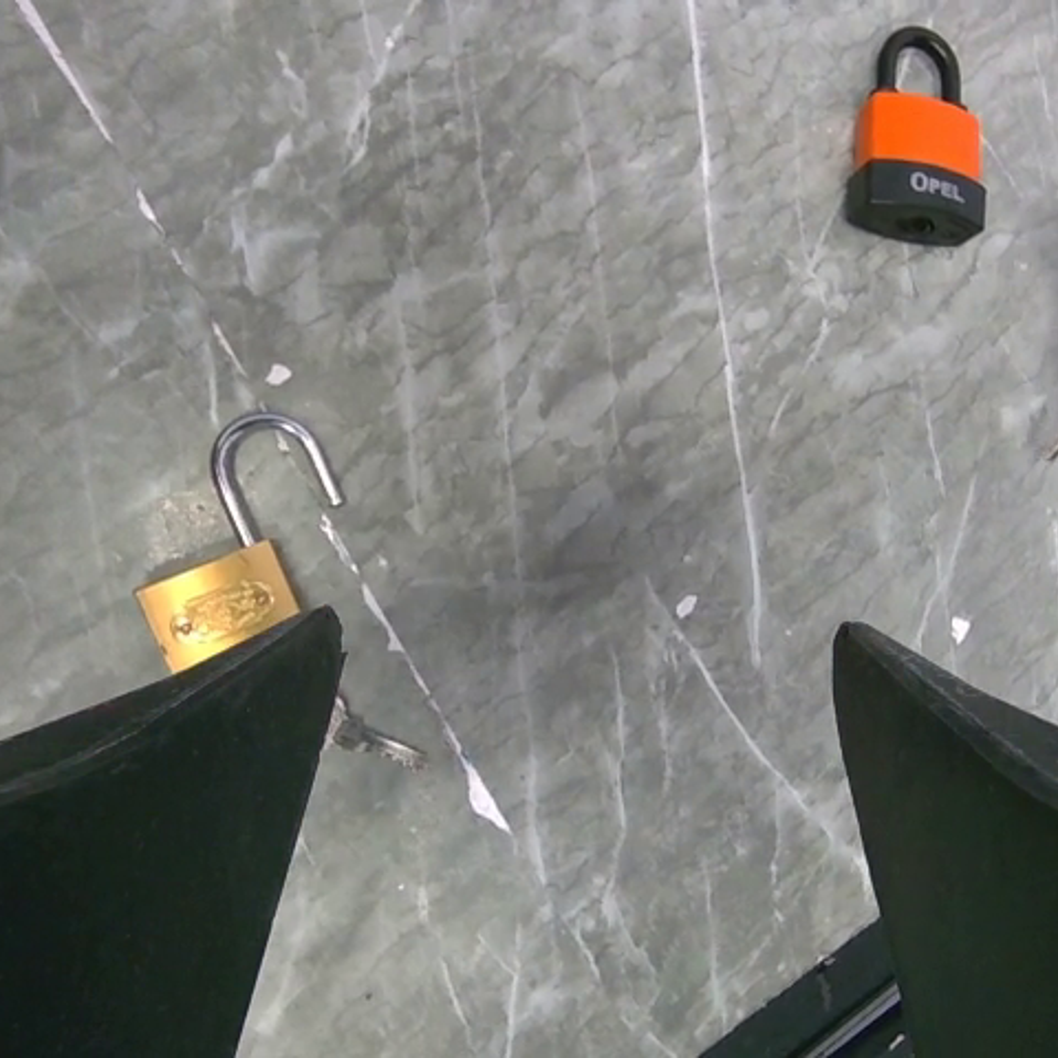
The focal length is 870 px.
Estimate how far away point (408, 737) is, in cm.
25.8
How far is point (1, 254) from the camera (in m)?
0.227
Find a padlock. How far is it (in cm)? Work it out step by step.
Location: (913, 188)
Edges: (859, 125), (978, 144)
Span in pixels = sqrt((978 - 859)^2 + (144 - 125)^2) = 121 px
Physical span ≈ 4.2 cm
Depth = focal length * physical span / span in pixels = 870 * 4.2 / 121 = 30.2 cm
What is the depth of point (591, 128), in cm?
27.4
